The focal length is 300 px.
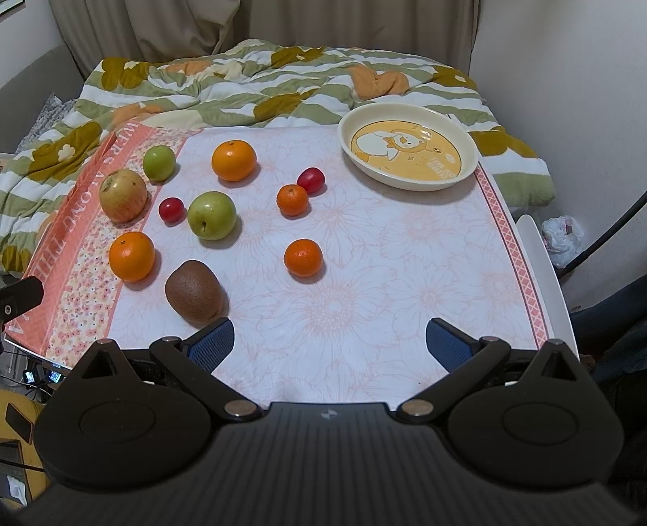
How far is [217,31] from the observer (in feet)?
3.502

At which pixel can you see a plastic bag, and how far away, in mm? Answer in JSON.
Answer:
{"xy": [563, 238], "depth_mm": 647}

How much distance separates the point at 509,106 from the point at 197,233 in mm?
1167

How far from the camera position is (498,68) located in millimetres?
917

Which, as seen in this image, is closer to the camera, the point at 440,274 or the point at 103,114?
the point at 440,274

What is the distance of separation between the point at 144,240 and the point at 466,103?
97.2cm

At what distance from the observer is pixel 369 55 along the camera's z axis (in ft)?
3.591

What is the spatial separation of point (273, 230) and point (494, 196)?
0.941 feet

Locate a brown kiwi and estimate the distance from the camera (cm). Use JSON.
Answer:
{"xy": [194, 292], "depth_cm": 24.7}

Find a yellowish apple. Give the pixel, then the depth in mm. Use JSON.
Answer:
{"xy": [122, 194], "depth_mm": 310}

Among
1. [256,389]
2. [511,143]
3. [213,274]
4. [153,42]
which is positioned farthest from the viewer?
[153,42]

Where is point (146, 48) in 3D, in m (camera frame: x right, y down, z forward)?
(-0.888, -0.990, 1.043)

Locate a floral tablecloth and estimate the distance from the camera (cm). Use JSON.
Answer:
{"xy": [364, 251], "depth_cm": 31.5}

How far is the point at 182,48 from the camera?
1097 millimetres

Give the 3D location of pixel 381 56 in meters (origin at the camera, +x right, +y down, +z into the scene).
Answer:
(0.235, -0.829, 1.098)

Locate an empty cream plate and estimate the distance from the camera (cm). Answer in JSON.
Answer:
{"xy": [469, 149], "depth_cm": 38.2}

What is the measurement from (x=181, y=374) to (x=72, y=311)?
33.6 cm

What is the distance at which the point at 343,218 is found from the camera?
339 millimetres

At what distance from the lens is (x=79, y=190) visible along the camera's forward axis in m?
0.361

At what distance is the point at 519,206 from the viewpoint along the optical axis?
21.91 inches

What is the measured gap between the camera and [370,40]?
1.216 meters
